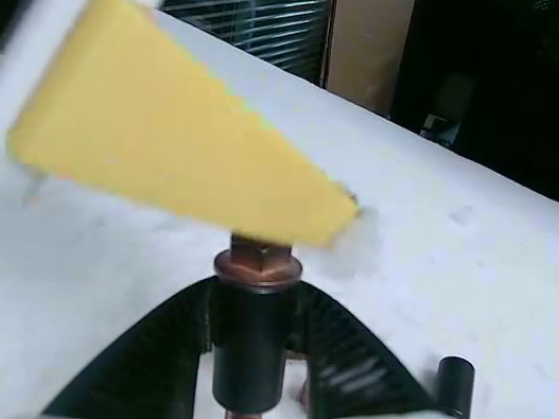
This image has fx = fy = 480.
1. Estimate the distance between the camera and pixel (12, 297).
a. 23 centimetres
b. 108 centimetres
c. 50 centimetres
a.
2. Depth estimate for the bolt located at (258, 267), please.
a. 22 centimetres
b. 11 centimetres
b.
3. distance camera the black sleeve located at (250, 358)
a. 2 centimetres
b. 7 centimetres
c. 12 centimetres
d. 4 centimetres
c.
4. which one is more distant pixel (242, 281) or pixel (46, 185)
a. pixel (46, 185)
b. pixel (242, 281)
a.
5. What depth would a depth sensor at the camera report for pixel (114, 286)?
a. 15 centimetres
b. 25 centimetres
b.
